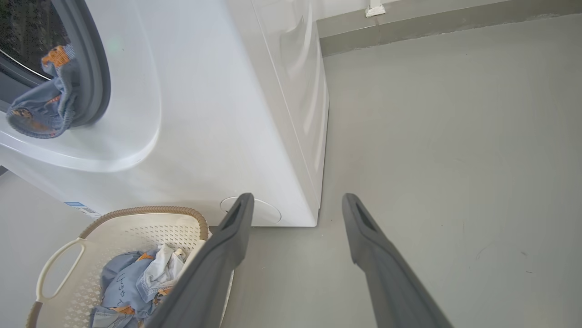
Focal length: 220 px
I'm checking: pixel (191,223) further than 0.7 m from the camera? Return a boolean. False
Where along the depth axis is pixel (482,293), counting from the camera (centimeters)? 28.8 cm.
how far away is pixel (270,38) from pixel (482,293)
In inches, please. 16.4 in.
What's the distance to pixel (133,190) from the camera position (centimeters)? 38.8 cm.
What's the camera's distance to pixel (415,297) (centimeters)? 5.8 cm.
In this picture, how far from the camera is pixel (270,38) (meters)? 0.226 m.
